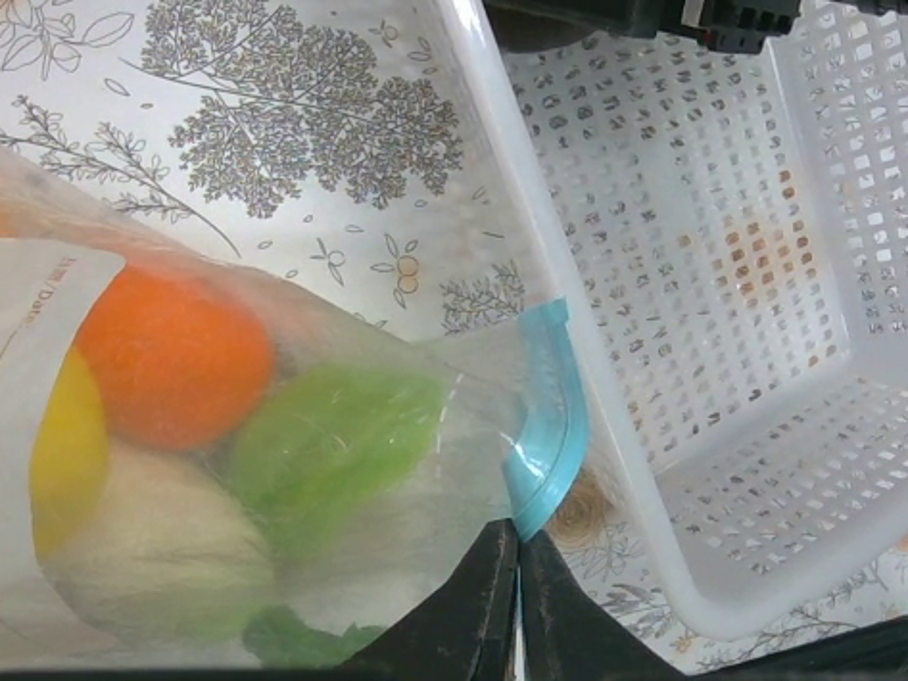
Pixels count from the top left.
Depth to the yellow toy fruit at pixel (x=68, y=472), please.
Maybe 240 millimeters.
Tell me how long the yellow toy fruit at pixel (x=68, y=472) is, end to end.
Approximately 63 millimeters.
